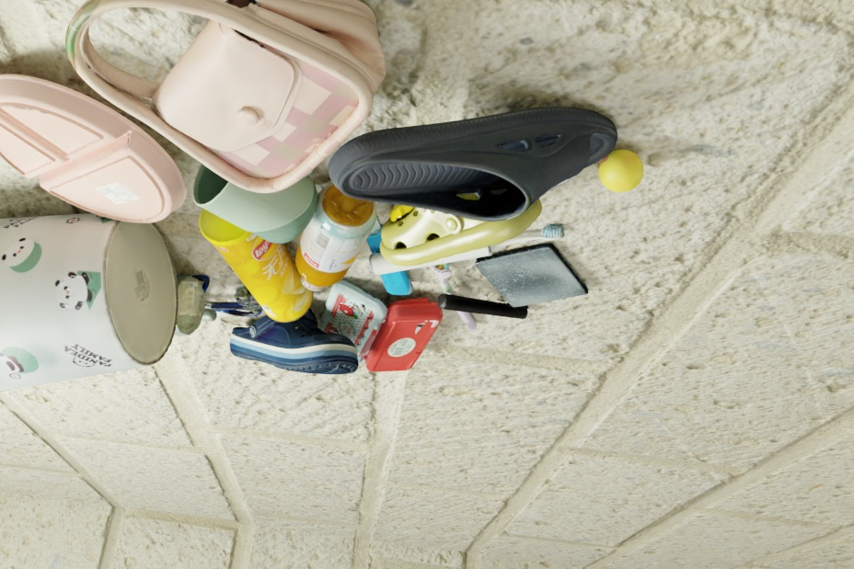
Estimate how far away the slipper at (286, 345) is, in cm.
118.9
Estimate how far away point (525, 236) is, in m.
0.94
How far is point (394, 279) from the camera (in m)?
1.00
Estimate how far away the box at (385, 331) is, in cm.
117.5
